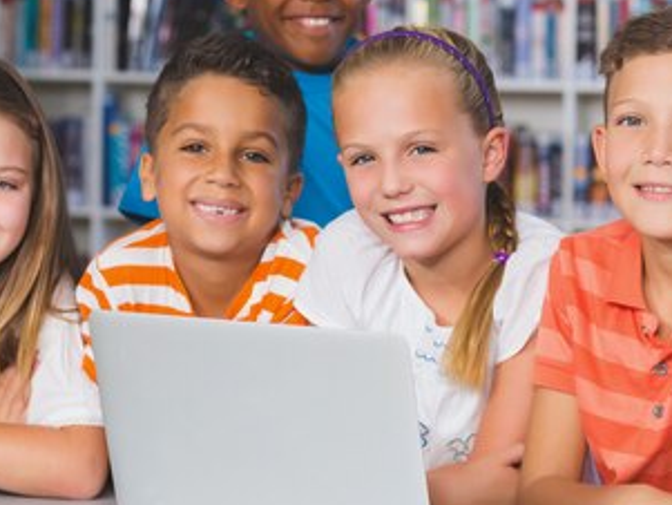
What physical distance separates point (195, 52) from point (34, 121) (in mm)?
197

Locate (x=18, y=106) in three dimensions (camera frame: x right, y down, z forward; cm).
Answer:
(-34, -16, 210)

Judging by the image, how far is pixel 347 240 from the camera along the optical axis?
206 centimetres

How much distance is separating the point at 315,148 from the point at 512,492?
0.97 metres

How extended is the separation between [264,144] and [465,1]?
3385 millimetres

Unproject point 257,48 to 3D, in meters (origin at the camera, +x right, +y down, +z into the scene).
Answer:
(-0.09, -0.23, 2.18)

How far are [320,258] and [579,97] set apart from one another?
3.52 meters

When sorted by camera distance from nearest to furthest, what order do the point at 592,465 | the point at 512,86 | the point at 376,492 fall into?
the point at 376,492 < the point at 592,465 < the point at 512,86

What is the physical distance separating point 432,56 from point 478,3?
3486 mm

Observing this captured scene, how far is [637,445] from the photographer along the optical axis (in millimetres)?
1745

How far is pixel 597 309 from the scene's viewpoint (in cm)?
178

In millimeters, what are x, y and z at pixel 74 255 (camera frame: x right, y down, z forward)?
(-284, 3, 2150)

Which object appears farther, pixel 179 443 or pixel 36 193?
pixel 36 193

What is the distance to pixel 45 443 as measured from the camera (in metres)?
1.89

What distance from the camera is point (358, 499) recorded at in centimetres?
151

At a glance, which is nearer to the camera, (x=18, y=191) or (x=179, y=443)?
(x=179, y=443)

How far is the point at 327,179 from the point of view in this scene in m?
2.65

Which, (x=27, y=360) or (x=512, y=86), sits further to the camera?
(x=512, y=86)

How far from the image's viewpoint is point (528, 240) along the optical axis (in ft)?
6.62

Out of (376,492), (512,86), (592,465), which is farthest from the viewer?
(512,86)

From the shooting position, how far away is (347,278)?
6.67 ft

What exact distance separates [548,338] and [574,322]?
0.10 ft

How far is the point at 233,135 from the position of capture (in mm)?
2127
